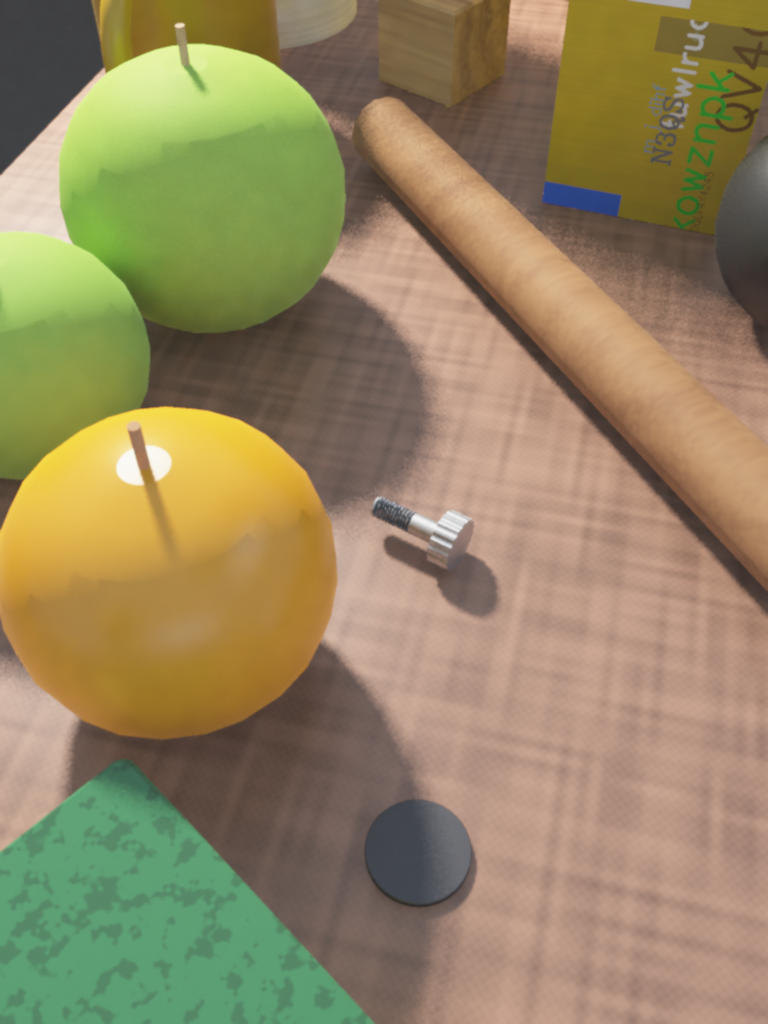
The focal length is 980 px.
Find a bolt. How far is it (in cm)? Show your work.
Pixel: (439, 535)
Edge pixels: (374, 502), (466, 548)
Span in the image = sqrt((466 - 374)**2 + (548 - 502)**2) = 103 px
Physical span ~ 2.6 cm
Depth = focal length * physical span / span in the image = 980 * 2.6 / 103 = 24.7 cm
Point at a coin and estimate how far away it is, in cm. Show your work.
Pixel: (418, 853)
Edge pixels: (364, 853), (471, 853)
Span in the image = 471 - 364 = 107 px
Physical span ~ 2.2 cm
Depth = focal length * physical span / span in the image = 980 * 2.2 / 107 = 20.1 cm
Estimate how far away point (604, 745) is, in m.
0.22
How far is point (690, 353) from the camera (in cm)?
30.7
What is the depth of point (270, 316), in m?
0.30
